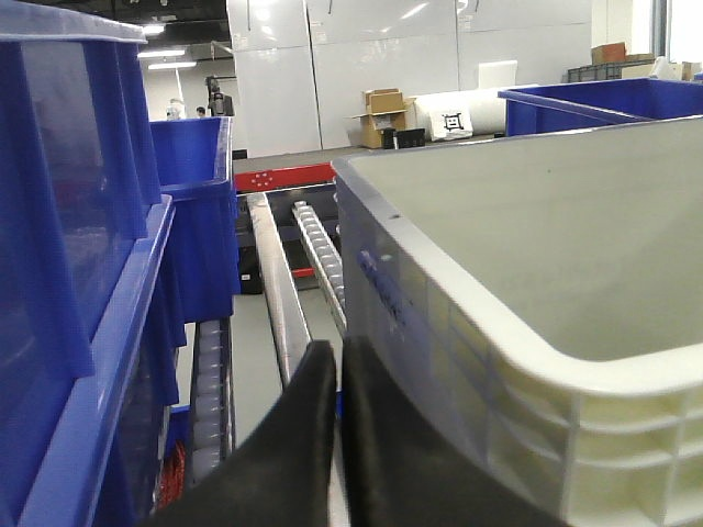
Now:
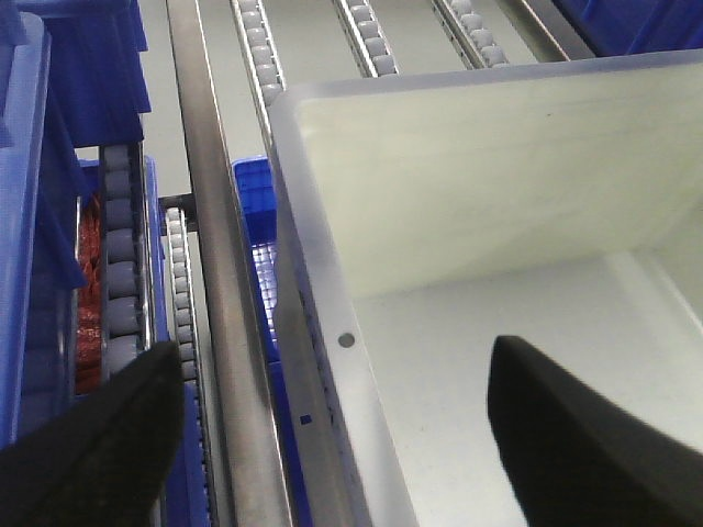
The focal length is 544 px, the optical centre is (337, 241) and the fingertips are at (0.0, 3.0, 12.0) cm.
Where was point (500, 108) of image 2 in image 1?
[505, 164]
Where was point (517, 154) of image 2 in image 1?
[534, 209]
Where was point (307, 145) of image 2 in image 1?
[362, 174]
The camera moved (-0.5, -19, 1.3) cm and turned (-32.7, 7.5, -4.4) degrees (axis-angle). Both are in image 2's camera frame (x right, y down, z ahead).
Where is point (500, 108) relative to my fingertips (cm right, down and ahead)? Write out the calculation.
In image 1: (505, 164)
Lens distortion: small
With the camera's turn undone = (505, 164) rotated by (32.7, -7.5, 4.4) degrees = (485, -200)
Disparity in y = -200 − 108 = -308 px
Pixels from centre = -200 − 241 = -441 px
Depth = (focal length × move down − pixels from centre × move ahead) ÷ disparity = (544 × (-19) − (-441) × 1.3) ÷ (-308) = (-10336 − (-573.3)) ÷ (-308) = -9762.7 ÷ (-308) = 31.7 cm
Right of the camera = (x − centre x) × depth ÷ focal length = (500 − 337) × 31.7 ÷ 544 = 9.5 cm
Down from the camera = (y − centre y) × depth ÷ focal length = (108 − 241) × 31.7 ÷ 544 = -7.8 cm
Offset = (right, down, depth) − fingertips = (9.5, -7.8, 31.7) − (0.0, 3.0, 12.0) = (9.5, -10.8, 19.7) cm
Between the fingers? no
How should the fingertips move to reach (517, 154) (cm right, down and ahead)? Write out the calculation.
In image 1: (534, 209)
Lens distortion: small
With the camera's turn undone = (534, 209) rotated by (32.7, -7.5, 4.4) degrees = (504, -128)
Disparity in y = -128 − 154 = -282 px
Pixels from centre = -128 − 241 = -369 px
Depth = (focal length × move down − pixels from centre × move ahead) ÷ disparity = (544 × (-19) − (-369) × 1.3) ÷ (-282) = (-10336 − (-479.7)) ÷ (-282) = -9856.3 ÷ (-282) = 35.0 cm
Right of the camera = (x − centre x) × depth ÷ focal length = (517 − 337) × 35.0 ÷ 544 = 11.6 cm
Down from the camera = (y − centre y) × depth ÷ focal length = (154 − 241) × 35.0 ÷ 544 = -5.6 cm
Offset = (right, down, depth) − fingertips = (11.6, -5.6, 35.0) − (0.0, 3.0, 12.0) = (11.6, -8.6, 23.0) cm
Between the fingers? no
